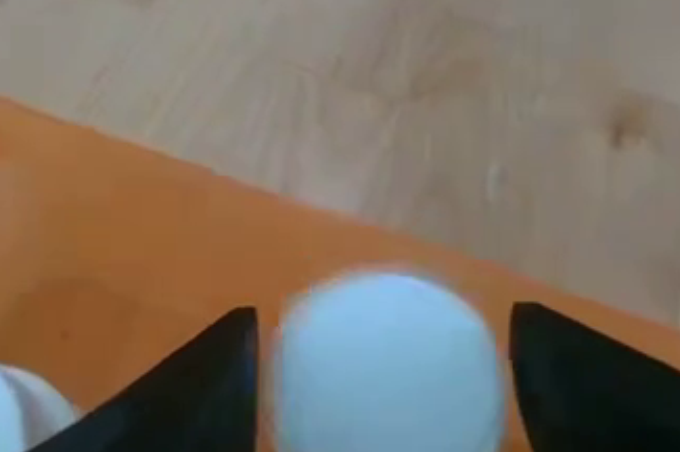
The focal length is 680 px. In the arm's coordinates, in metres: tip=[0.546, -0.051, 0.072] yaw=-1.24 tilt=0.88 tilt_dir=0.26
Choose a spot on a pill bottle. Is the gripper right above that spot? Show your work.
Pill bottle: pixel (390, 394)
Spot straight below the gripper: (380, 326)
Error right in the picture ~ -0.002 m
Error up in the picture ~ -0.015 m
Picture right, in the arm's axes = (cos(yaw), sin(yaw)) = (cos(-1.24), sin(-1.24)) = (0.325, -0.946)
Picture up, in the arm's axes = (-sin(yaw), cos(yaw)) = (0.946, 0.325)
Move = error right * picture right + error up * picture up = -0.002 * (0.325, -0.946) + (-0.015) * (0.946, 0.325) = (-0.015, -0.003) m
Goal = tip + move = (0.546, -0.051) + (-0.015, -0.003) = (0.531, -0.054) m
Length of the move = sqrt((-0.015)**2 + (-0.003)**2) = 0.015 m
Lined up (within 0.02 m)? 0.015 < 0.02, so yes
